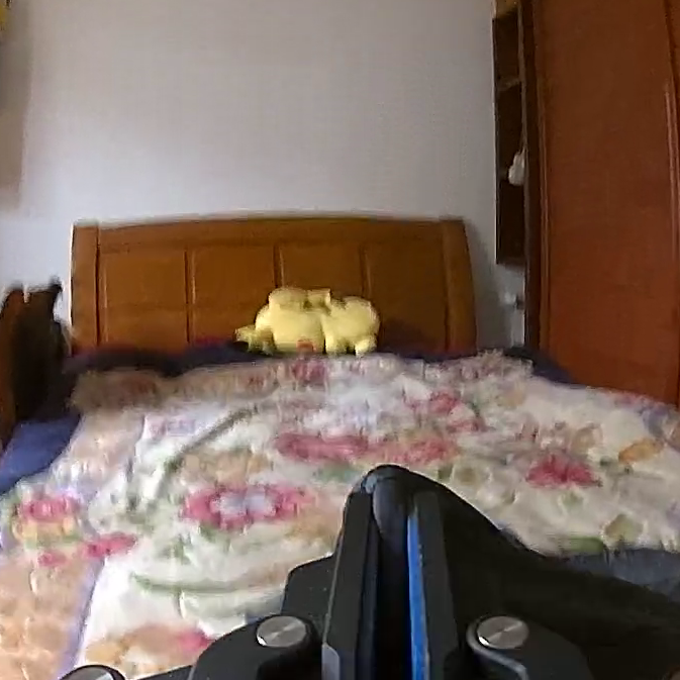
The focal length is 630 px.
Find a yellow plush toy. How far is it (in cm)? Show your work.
Pixel: (299, 319)
Endpoints: (256, 319), (378, 321)
Apparent size = sqrt((378 - 256)^2 + (321 - 319)^2) = 122 px
Real size ≈ 38.4 cm
Distance from the camera = focal length * real size / apparent size = 630 * 38.4 / 122 = 198.3 cm
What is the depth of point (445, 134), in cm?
223.9
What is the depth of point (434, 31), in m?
2.170
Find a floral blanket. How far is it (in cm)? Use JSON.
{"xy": [170, 524], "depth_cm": 82.2}
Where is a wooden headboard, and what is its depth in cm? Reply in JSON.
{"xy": [182, 283], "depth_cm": 192.9}
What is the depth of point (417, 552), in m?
0.100
